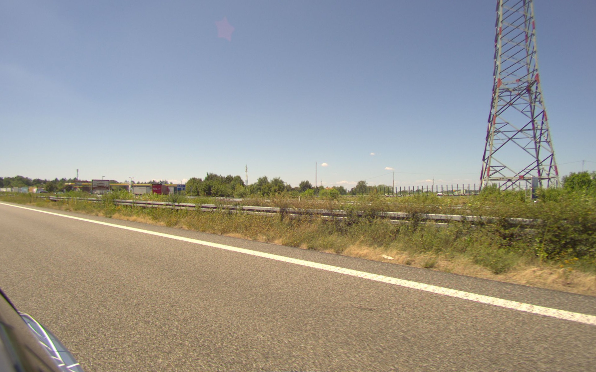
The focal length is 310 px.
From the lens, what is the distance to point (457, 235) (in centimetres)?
636

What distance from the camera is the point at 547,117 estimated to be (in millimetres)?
45833

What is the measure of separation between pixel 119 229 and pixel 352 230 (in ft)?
28.3

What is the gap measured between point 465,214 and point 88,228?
40.7 ft

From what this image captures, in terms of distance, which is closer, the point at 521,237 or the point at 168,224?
the point at 521,237

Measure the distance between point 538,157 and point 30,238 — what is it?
2568 inches

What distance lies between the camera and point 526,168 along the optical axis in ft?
174

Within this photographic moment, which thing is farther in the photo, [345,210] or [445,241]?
[345,210]

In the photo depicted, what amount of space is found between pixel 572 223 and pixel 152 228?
39.1 ft

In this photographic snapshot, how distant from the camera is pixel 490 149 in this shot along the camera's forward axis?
48253mm

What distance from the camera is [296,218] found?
9.66 metres

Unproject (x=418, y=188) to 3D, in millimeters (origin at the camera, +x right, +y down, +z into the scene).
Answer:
(17798, 406, 44167)

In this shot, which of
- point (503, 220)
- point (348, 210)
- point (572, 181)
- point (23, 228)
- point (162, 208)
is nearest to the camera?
point (503, 220)

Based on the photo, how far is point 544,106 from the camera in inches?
1821

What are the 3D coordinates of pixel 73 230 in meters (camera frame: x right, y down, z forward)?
(-7.98, 1.62, 11.23)

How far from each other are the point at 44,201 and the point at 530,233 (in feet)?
134

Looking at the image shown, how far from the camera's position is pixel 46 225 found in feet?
43.5

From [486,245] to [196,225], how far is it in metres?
8.74

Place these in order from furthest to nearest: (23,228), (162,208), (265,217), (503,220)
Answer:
(162,208), (23,228), (265,217), (503,220)

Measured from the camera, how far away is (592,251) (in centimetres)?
530

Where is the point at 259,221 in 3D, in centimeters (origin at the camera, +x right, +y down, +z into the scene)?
(-116, 120, 1047)

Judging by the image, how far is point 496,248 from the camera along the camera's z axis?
565 centimetres

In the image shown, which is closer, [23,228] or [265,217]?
[265,217]
